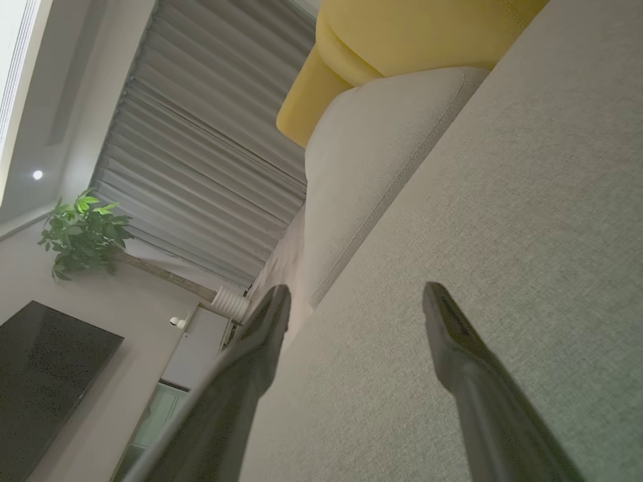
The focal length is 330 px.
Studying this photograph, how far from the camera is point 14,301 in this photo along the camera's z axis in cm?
264.4

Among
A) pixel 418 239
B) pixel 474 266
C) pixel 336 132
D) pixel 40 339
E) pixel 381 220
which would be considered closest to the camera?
pixel 474 266

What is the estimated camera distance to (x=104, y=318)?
296.1cm

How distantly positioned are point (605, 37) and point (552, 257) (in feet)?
0.584

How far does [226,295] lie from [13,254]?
182.8 cm

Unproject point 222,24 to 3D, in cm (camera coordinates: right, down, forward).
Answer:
(-92.8, -203.6, 331.5)

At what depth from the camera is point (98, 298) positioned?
10.211ft

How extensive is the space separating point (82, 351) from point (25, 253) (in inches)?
50.03

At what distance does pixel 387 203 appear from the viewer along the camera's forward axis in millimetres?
592

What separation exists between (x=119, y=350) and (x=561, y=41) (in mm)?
3312

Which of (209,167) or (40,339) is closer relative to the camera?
(40,339)

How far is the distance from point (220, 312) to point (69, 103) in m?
2.486

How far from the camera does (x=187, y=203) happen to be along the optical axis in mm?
3976

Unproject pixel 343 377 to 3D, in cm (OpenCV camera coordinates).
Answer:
(1.9, 11.9, 27.9)

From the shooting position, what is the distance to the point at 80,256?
10.303ft

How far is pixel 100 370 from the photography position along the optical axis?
8.036 ft

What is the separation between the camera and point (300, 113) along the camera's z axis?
9.283 feet

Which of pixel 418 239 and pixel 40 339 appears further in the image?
pixel 40 339

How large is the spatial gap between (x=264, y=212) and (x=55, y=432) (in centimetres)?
270.9

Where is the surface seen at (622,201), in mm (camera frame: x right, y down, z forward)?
(145, -20, 146)

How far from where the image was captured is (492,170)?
248 millimetres

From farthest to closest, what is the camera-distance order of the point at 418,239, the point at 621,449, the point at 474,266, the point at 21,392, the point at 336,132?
the point at 21,392 → the point at 336,132 → the point at 418,239 → the point at 474,266 → the point at 621,449

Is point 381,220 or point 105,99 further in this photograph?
point 105,99
